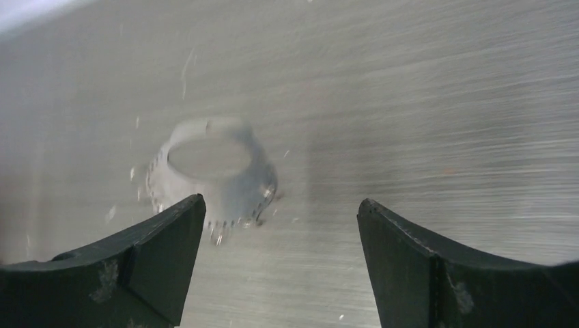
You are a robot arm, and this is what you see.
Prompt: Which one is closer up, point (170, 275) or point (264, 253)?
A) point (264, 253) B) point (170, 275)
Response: B

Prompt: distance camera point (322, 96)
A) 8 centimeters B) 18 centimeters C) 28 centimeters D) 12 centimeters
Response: C

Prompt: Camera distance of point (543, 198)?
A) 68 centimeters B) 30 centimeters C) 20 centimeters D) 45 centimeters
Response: C

